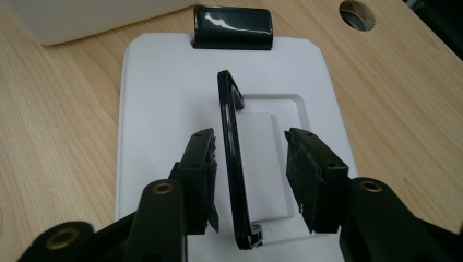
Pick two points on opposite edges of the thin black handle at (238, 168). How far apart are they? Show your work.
Real size ~ 9.7 cm
Edge pixels: (224, 70), (250, 248)
Size in pixels = sqrt((250 - 224)**2 + (248 - 70)**2) = 180 px
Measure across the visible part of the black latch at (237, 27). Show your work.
Real size ~ 6.6 cm
Edge pixels: (195, 26), (272, 29)
Size in pixels = sqrt((272 - 195)**2 + (29 - 26)**2) = 77 px
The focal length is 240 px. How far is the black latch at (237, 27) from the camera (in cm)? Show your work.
Distance from the camera = focal length * real size / size in pixels = 240 * 6.6 / 77 = 20.6 cm
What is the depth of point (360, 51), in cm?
26.9
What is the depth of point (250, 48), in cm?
20.5
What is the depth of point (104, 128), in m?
0.188
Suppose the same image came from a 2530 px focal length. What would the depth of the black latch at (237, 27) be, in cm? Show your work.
Distance from the camera = focal length * real size / size in pixels = 2530 * 6.6 / 77 = 216.9 cm
